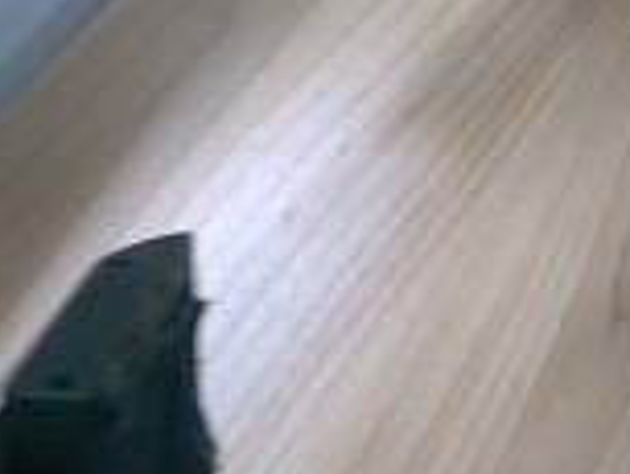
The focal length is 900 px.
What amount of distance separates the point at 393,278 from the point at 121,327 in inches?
5.37

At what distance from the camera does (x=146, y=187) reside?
21.9 centimetres

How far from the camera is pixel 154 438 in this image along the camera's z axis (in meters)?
0.084

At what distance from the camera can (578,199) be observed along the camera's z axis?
234 millimetres

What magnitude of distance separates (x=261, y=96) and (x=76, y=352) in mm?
164

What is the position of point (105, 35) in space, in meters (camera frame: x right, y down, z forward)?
(-0.055, -0.053, 0.240)

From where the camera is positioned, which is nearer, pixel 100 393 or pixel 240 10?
pixel 100 393

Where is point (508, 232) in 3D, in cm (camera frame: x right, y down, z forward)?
(4.9, -0.1, 22.5)

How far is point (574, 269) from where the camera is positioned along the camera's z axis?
0.731 ft

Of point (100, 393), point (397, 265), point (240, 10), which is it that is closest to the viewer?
point (100, 393)

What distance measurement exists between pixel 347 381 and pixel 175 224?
0.182 ft

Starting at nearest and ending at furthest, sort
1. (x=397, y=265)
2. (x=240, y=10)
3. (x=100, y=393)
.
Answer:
1. (x=100, y=393)
2. (x=397, y=265)
3. (x=240, y=10)

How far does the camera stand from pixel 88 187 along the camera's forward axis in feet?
0.710

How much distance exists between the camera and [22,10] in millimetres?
228

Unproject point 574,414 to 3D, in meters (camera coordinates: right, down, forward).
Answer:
(0.060, 0.041, 0.204)

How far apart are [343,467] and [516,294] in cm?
6.2

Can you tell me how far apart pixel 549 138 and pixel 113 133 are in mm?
115

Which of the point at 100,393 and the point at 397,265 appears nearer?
the point at 100,393

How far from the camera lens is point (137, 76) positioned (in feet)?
0.769

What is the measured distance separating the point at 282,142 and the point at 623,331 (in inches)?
3.84

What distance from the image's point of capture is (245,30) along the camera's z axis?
0.247 metres

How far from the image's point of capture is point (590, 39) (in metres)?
0.263
